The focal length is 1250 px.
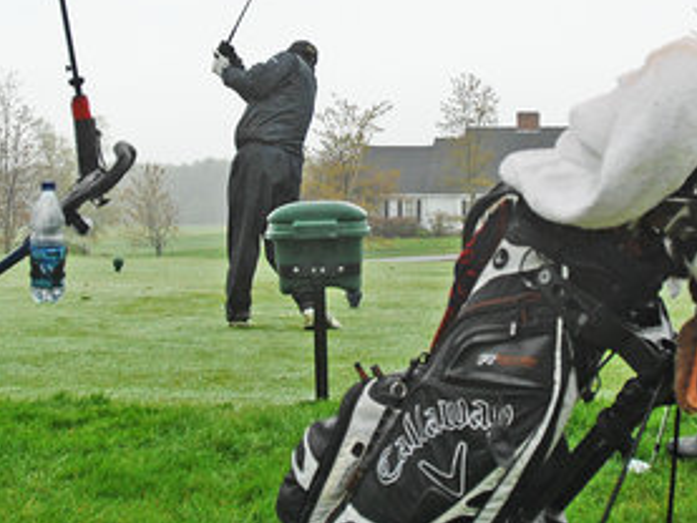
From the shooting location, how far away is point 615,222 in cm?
217

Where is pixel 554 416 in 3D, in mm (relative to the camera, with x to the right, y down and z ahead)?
(368, 275, 2311)

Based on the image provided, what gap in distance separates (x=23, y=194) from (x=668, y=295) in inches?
1320

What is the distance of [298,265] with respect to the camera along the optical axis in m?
5.94

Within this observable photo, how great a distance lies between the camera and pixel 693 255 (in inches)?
86.6

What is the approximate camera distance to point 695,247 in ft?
7.23

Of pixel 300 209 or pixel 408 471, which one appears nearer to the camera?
pixel 408 471

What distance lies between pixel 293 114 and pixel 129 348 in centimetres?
207

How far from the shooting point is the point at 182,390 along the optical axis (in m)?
6.86

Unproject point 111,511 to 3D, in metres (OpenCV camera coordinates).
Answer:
(-0.88, 0.92, 4.66)

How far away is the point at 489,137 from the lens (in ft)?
158

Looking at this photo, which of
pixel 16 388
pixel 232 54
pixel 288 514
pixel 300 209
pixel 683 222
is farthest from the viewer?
pixel 232 54

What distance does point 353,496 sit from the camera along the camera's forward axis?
8.26ft

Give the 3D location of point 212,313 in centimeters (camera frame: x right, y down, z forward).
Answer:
(-117, 44, 1068)

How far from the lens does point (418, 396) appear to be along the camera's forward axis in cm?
244

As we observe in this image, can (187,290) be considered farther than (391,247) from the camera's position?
No

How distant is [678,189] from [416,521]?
777 mm

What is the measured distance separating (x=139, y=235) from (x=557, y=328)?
41065 millimetres

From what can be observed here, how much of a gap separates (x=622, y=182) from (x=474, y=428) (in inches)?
21.6

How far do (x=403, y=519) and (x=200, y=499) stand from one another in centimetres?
246

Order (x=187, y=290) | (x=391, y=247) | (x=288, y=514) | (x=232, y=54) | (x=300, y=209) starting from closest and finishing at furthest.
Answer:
(x=288, y=514) < (x=300, y=209) < (x=232, y=54) < (x=187, y=290) < (x=391, y=247)

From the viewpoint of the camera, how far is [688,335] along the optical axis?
2281 mm

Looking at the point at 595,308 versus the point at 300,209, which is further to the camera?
the point at 300,209
